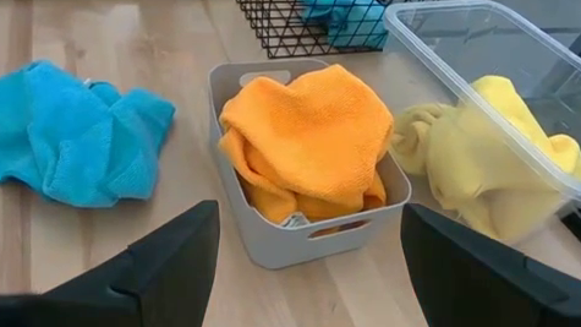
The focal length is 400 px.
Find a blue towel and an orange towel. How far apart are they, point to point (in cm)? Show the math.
Blue towel: pixel (45, 131), depth ~ 33.2 cm
Orange towel: pixel (306, 127), depth ~ 32.7 cm
Difference in the image plane ~ 22.0 cm
Depth difference = 33.2 - 32.7 = 0.5 cm
Distance = sqrt(difference in the image plane**2 + depth difference**2) = sqrt(22.0**2 + 0.5**2) = 22.0 cm
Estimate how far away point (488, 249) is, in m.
0.077
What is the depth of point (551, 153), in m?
0.357
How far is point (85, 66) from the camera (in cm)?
47.2
